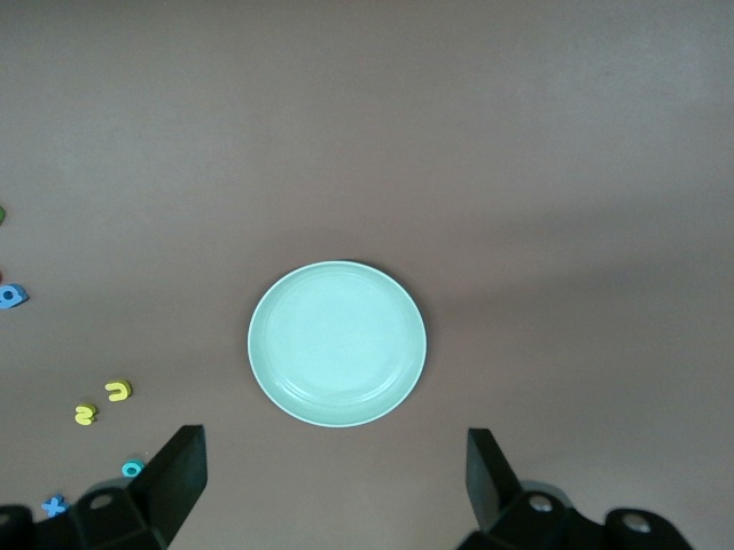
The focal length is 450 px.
Comparing how far the spot at pixel 237,29 and the spot at pixel 28,406 are from the camera, the farther is the spot at pixel 28,406.
The spot at pixel 259,272 has a depth from the camera of 49.8 cm.
distance from the spot at pixel 237,29 to the spot at pixel 25,215 is roughly 30.8 cm
The spot at pixel 25,215 is at a depth of 48.1 cm.
Along the camera's viewing axis, the spot at pixel 440,275 is 50.0 cm out.
The scene depth at the spot at pixel 372,380 is 52.4 cm.
